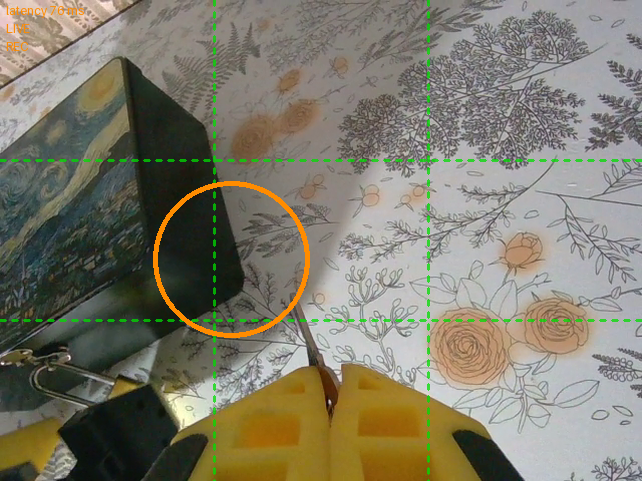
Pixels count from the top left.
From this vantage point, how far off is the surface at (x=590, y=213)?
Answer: Around 193mm
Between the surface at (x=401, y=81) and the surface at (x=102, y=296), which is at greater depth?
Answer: The surface at (x=401, y=81)
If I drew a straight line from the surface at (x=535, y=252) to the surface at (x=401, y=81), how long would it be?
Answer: Around 146mm
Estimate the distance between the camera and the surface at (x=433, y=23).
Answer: Around 272mm
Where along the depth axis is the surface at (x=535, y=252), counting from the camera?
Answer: Around 198mm
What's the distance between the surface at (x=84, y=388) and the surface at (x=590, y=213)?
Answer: Around 365mm
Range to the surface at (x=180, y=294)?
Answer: Around 238mm
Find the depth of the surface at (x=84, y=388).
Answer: Around 306mm
